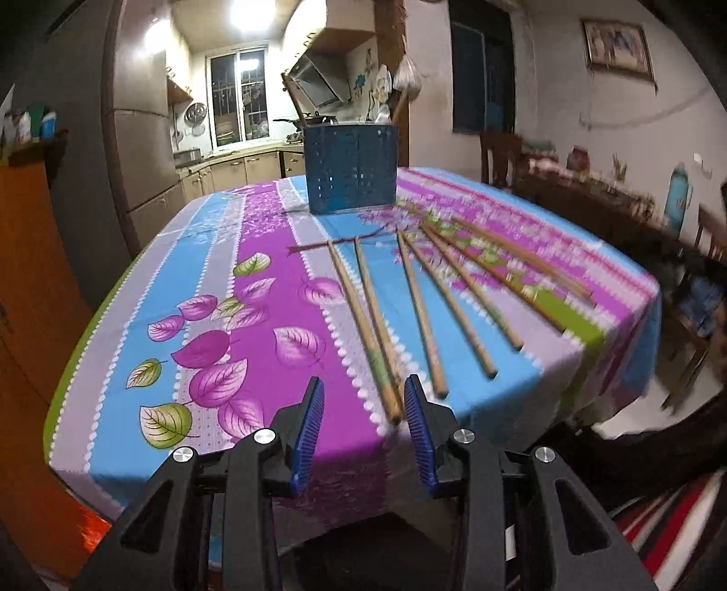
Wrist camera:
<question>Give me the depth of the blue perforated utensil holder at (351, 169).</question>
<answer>0.387 m.</answer>
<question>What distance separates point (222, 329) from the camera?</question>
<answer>0.204 m.</answer>
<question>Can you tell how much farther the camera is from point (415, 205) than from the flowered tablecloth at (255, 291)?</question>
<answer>0.212 m.</answer>
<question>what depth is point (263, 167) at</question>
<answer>2.695 m.</answer>
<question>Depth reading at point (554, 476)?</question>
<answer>0.051 m.</answer>
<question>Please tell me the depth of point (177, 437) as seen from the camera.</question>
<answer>0.126 m.</answer>
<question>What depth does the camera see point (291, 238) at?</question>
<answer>0.345 m.</answer>
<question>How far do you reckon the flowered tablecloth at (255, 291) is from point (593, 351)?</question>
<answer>0.311 m.</answer>
